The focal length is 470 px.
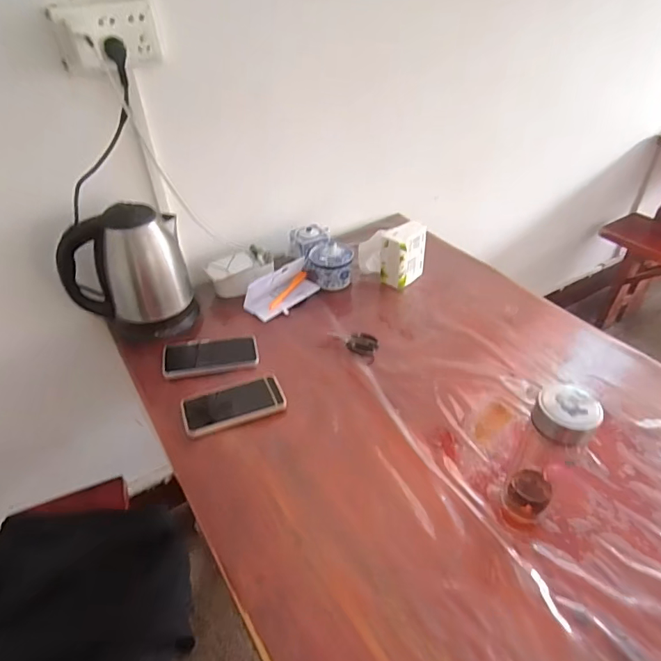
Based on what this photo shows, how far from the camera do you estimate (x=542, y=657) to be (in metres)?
0.489

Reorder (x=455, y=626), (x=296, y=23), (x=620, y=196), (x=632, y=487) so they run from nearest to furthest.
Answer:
(x=455, y=626) < (x=632, y=487) < (x=296, y=23) < (x=620, y=196)

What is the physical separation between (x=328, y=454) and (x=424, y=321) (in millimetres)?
364

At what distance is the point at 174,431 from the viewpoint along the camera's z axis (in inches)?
27.60

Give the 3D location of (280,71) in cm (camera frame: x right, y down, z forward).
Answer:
(-11.3, -58.8, 106.0)

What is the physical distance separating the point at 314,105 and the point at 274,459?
2.791 ft

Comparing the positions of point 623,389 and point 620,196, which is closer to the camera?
point 623,389

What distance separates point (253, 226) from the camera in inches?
45.97

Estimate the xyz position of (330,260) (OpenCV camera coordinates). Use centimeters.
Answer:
(-0.1, -14.4, 96.5)

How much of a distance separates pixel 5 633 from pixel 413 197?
50.03 inches

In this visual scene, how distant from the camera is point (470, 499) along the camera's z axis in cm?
63.1

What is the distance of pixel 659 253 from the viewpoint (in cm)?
180.2

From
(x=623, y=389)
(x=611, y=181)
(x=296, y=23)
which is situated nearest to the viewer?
(x=623, y=389)

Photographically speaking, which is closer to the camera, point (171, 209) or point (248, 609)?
point (248, 609)

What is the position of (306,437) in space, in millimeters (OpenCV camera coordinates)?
(-37, 163, 714)

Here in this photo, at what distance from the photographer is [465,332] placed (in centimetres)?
90.4

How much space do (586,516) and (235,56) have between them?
3.538 ft

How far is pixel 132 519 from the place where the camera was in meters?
0.854

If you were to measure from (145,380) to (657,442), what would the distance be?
0.808 m

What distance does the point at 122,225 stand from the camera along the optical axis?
79.8cm

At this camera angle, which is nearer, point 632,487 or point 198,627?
point 632,487

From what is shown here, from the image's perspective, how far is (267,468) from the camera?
66.2 centimetres

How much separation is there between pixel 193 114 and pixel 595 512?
3.425 ft
